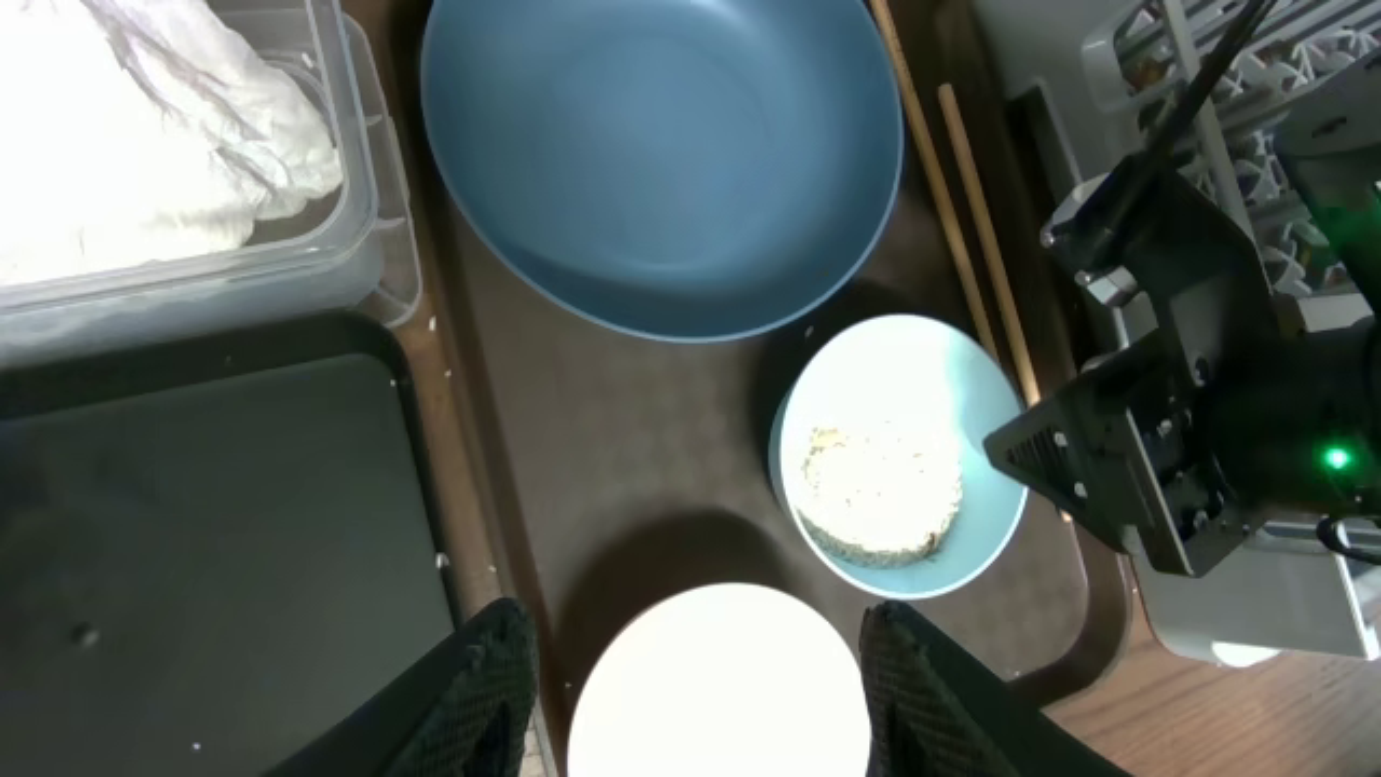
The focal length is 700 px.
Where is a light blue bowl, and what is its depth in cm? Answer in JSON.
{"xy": [903, 365], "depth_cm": 32.4}
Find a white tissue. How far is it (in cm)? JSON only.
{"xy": [165, 139], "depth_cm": 23.9}
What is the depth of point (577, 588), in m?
0.302
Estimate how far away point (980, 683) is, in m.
0.068
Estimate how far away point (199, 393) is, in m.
0.273
